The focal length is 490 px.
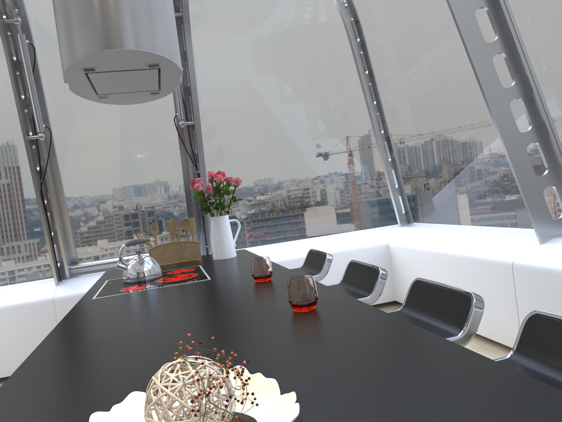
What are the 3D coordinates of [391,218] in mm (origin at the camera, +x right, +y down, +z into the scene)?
(1209, 87, 5321)

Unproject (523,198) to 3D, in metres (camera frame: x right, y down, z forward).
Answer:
(1.52, -0.08, 3.04)

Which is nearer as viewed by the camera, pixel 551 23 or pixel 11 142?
pixel 551 23

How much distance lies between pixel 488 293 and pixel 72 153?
3543mm

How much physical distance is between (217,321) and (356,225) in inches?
151

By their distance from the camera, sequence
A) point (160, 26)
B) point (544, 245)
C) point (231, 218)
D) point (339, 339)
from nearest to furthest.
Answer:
point (339, 339)
point (160, 26)
point (544, 245)
point (231, 218)

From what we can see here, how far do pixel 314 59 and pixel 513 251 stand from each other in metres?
2.53

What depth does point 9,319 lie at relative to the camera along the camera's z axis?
13.0 ft

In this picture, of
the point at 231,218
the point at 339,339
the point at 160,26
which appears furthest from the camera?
the point at 231,218

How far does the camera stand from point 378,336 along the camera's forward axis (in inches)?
46.4

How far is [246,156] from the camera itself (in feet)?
15.4

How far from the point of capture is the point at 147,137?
4.40 meters

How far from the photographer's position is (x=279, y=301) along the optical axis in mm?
1703

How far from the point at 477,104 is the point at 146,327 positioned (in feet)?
9.65

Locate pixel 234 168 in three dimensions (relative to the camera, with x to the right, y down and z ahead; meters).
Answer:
(-0.45, -0.40, 4.69)

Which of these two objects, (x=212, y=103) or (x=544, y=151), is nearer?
(x=544, y=151)

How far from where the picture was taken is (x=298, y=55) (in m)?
4.56

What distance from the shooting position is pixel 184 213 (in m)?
4.69

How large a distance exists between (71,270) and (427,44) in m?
3.60

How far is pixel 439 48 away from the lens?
12.0 ft

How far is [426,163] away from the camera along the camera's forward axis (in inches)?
179

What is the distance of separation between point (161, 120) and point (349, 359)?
12.3 ft

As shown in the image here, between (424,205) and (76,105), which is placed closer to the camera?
(76,105)
